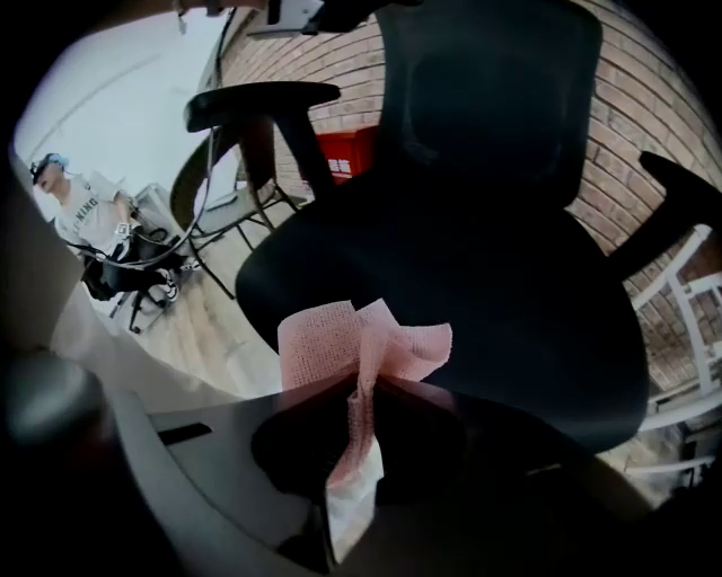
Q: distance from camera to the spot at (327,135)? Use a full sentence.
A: The spot at (327,135) appears at a camera distance of 0.452 meters.
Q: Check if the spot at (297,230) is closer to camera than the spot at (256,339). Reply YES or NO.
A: YES.
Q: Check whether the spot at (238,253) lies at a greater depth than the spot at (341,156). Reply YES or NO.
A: YES.
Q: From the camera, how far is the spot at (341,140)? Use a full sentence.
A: The estimated depth of the spot at (341,140) from the camera is 0.440 meters.
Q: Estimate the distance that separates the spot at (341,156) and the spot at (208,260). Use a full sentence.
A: The estimated distance from the spot at (208,260) to the spot at (341,156) is 1.233 meters.
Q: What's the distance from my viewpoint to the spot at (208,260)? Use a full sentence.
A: Relative to the camera, the spot at (208,260) sits at a depth of 1.005 meters.
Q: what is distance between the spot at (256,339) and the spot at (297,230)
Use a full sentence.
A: The segment joining the spot at (256,339) and the spot at (297,230) has a length of 0.618 meters.
